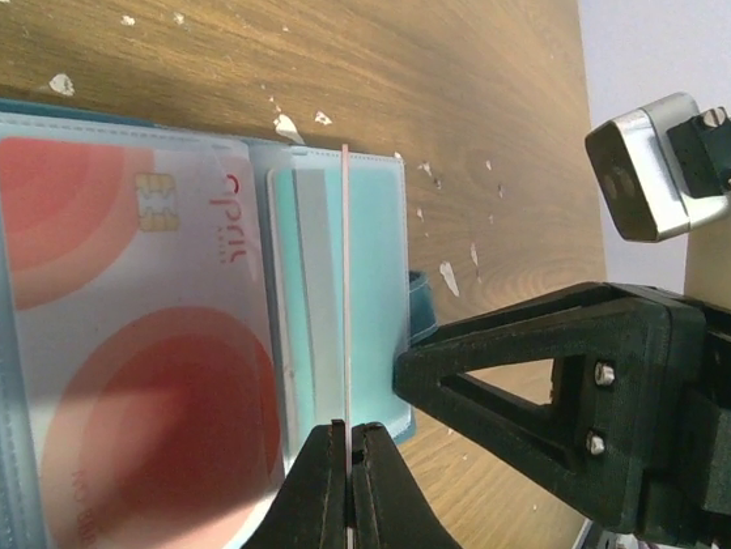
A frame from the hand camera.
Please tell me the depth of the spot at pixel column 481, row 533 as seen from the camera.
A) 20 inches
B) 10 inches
B
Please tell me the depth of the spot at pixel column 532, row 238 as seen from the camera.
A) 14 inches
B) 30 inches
A
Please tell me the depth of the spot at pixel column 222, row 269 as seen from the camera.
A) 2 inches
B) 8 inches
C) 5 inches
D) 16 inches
C
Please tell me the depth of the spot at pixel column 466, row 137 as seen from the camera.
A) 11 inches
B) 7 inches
A
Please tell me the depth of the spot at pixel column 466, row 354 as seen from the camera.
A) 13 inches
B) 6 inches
B
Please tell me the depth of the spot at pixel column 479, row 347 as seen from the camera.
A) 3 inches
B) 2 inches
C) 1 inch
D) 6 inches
D
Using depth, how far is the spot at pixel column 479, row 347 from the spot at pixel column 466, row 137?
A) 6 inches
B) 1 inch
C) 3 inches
A
